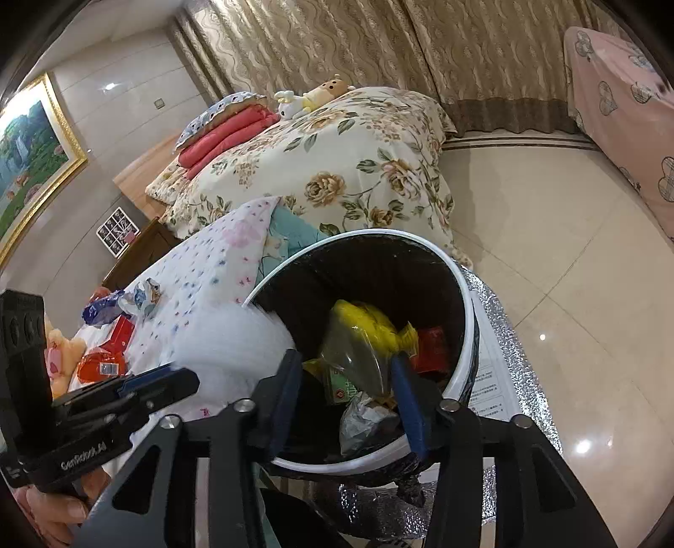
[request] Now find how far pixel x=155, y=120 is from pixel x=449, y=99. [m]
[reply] I get 2.19 m.
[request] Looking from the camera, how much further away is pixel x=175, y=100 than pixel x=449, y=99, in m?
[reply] That's about 0.20 m.
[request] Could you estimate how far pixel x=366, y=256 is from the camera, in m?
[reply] Roughly 0.24 m from the viewpoint.
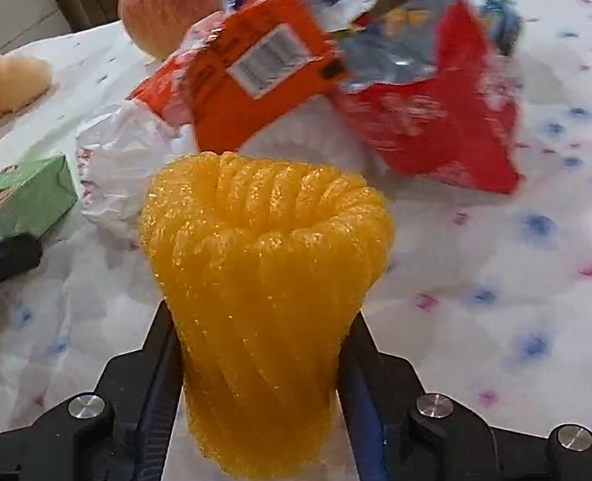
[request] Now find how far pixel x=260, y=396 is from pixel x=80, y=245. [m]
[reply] I get 0.19 m.
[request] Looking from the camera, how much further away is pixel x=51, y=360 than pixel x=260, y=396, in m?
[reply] That's about 0.10 m.
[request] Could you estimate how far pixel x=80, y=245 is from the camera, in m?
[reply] Roughly 0.25 m from the viewpoint.
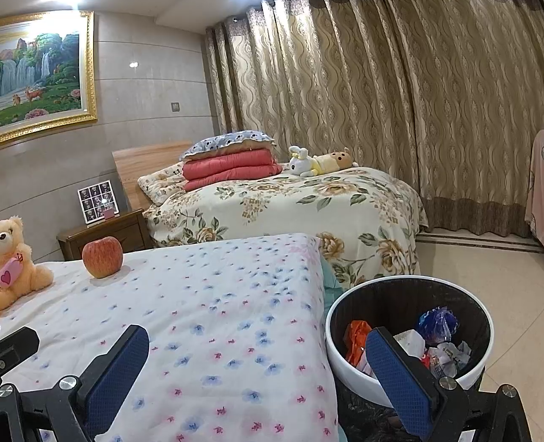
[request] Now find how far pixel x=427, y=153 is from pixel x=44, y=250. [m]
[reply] I get 2.67 m.
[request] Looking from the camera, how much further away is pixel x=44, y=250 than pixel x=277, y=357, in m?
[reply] That's about 0.98 m.
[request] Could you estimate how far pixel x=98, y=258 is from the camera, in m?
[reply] Roughly 0.42 m from the viewpoint.
